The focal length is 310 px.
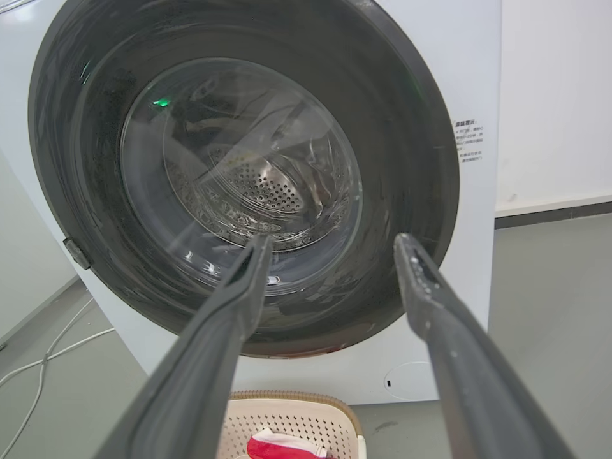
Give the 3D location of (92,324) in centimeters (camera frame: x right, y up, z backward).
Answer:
(-73.5, -32.9, -112.1)

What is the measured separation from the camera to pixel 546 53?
0.691 m

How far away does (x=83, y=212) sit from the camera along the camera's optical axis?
41.4cm

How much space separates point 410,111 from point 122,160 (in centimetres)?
33.7

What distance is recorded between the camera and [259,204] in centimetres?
45.0

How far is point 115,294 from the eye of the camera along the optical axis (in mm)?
468

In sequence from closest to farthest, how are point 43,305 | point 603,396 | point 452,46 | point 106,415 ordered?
point 452,46
point 603,396
point 106,415
point 43,305

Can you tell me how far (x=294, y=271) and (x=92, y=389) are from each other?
2.528ft

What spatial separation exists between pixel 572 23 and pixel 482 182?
669 millimetres

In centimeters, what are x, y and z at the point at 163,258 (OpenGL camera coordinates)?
(-19.8, -4.0, -45.1)

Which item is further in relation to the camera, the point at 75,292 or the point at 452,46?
the point at 75,292

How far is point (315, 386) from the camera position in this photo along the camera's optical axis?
1.860 feet

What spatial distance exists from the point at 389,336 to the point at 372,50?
1.297 ft

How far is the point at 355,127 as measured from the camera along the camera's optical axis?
1.024ft

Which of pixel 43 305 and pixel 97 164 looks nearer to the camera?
pixel 97 164

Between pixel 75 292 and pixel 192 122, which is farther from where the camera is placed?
pixel 75 292

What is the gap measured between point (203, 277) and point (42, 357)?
95.0cm

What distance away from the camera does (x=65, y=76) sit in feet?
1.085

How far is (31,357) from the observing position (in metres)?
1.033

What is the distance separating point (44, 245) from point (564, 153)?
5.562ft

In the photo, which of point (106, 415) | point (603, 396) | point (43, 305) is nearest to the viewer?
point (603, 396)

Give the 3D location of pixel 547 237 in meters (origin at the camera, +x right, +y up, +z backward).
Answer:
(0.701, -0.023, -0.861)

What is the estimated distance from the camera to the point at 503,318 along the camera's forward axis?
2.251ft
